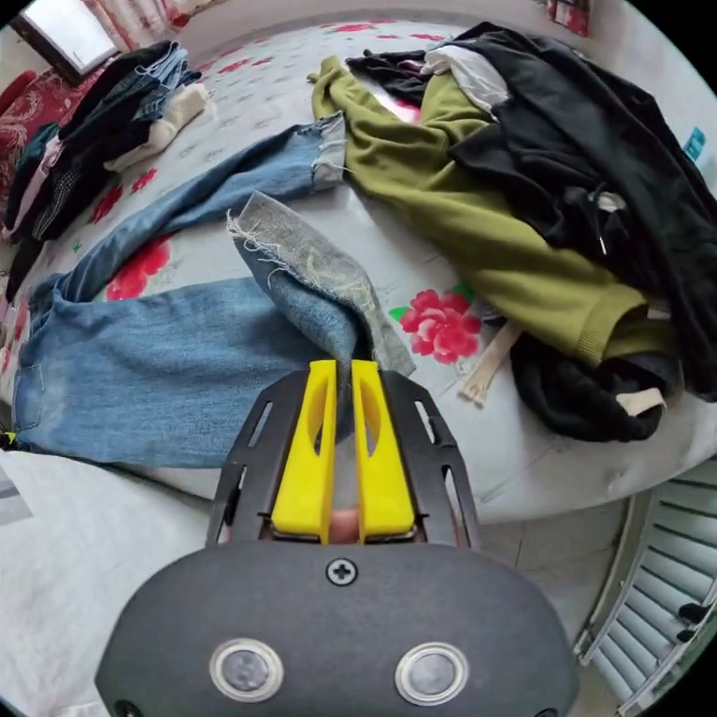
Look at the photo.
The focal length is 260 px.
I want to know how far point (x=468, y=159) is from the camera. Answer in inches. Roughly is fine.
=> 8 in
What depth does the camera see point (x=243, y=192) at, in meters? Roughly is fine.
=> 0.27 m
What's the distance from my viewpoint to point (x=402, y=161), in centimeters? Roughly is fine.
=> 24 cm
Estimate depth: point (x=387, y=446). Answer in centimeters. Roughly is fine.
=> 8 cm
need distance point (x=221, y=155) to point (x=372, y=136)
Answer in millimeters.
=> 275 mm
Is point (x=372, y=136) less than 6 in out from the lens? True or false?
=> false
